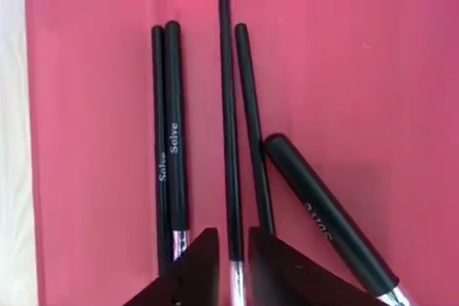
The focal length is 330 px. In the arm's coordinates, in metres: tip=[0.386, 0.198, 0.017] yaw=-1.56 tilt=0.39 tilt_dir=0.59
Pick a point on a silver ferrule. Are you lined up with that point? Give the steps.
Silver ferrule: pixel (238, 290)
Spot straight below the gripper: (245, 229)
Offset right in the picture ≈ -0.002 m
Offset up in the picture ≈ -0.023 m
Picture right, in the arm's axes = (cos(yaw), sin(yaw)) = (cos(-1.56), sin(-1.56)) = (0.011, -1.000)
Picture up, in the arm's axes = (-sin(yaw), cos(yaw)) = (1.000, 0.011)
Move = offset right * picture right + offset up * picture up = -0.002 * (0.011, -1.000) + (-0.023) * (1.000, 0.011) = (-0.023, 0.002) m
Goal = tip + move = (0.386, 0.198) + (-0.023, 0.002) = (0.363, 0.200) m
Distance to move = sqrt((-0.023)^2 + 0.002^2) = 0.023 m
Lined up (within 0.02 m)? 0.023 >= 0.02, so no
